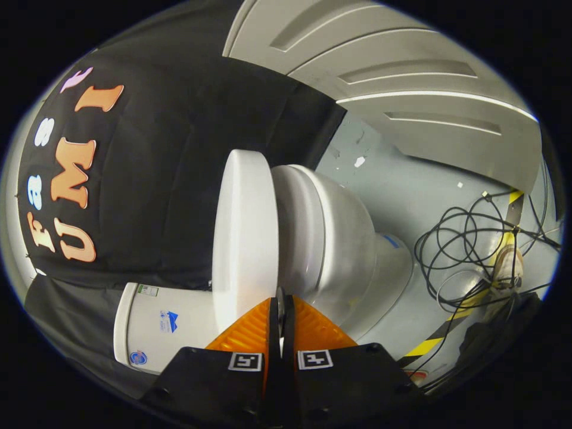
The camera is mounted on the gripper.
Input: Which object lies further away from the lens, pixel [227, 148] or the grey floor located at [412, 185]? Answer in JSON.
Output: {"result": "pixel [227, 148]"}
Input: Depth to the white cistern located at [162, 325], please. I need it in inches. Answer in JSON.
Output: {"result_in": 14.1}
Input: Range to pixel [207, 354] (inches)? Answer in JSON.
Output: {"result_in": 2.3}
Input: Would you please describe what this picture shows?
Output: A fisheye view from a gripper with orange fingers shows a white toilet in front of a black backdrop with decorative letters, with a panelled door and a tangle of black cables on the grey floor nearby.
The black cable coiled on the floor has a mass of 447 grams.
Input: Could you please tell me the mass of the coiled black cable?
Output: 447 grams
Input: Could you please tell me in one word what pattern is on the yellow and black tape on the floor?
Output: Striped
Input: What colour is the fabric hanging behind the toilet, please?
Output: It is black.
